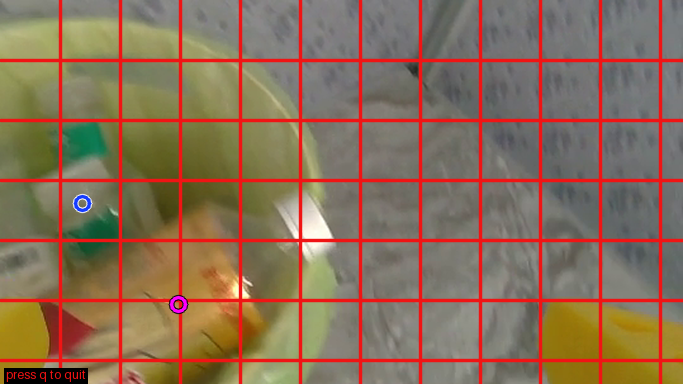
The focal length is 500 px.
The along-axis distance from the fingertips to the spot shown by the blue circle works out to 6.2 inches.
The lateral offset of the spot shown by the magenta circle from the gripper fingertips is 1.8 inches to the left.
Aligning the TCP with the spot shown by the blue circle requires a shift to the left.
